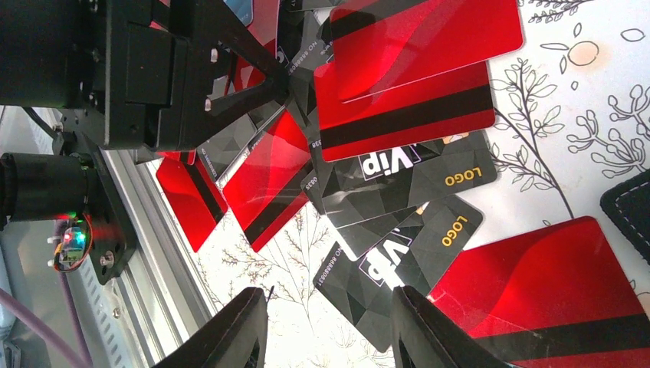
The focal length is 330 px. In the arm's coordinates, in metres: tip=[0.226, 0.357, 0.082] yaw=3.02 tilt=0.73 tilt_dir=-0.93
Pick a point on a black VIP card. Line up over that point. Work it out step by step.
Black VIP card: pixel (409, 260)
Spot straight below the gripper: (415, 265)
Offset right in the picture: about -0.003 m
Offset up in the picture: about 0.003 m
Picture right, in the arm's axes = (cos(yaw), sin(yaw)) = (cos(3.02), sin(3.02)) = (-0.993, 0.121)
Picture up, in the arm's axes = (-sin(yaw), cos(yaw)) = (-0.121, -0.993)
Move = offset right * picture right + offset up * picture up = -0.003 * (-0.993, 0.121) + 0.003 * (-0.121, -0.993) = (0.003, -0.003) m
Goal = tip + move = (0.226, 0.357) + (0.003, -0.003) = (0.229, 0.354) m
Distance to move = sqrt(0.003^2 + (-0.003)^2) = 0.004 m
Lined up before the move (within 0.02 m)? 0.004 < 0.02, so yes
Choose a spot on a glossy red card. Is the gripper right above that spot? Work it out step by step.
Glossy red card: pixel (405, 40)
Spot straight below the gripper: (415, 265)
Offset right in the picture: about -0.001 m
Offset up in the picture: about 0.108 m
Picture right, in the arm's axes = (cos(yaw), sin(yaw)) = (cos(3.02), sin(3.02)) = (-0.993, 0.121)
Picture up, in the arm's axes = (-sin(yaw), cos(yaw)) = (-0.121, -0.993)
Move = offset right * picture right + offset up * picture up = -0.001 * (-0.993, 0.121) + 0.108 * (-0.121, -0.993) = (-0.012, -0.107) m
Goal = tip + move = (0.226, 0.357) + (-0.012, -0.107) = (0.214, 0.250) m
Distance to move = sqrt((-0.012)^2 + (-0.107)^2) = 0.108 m
Lined up (within 0.02 m)? 0.108 >= 0.02, so no
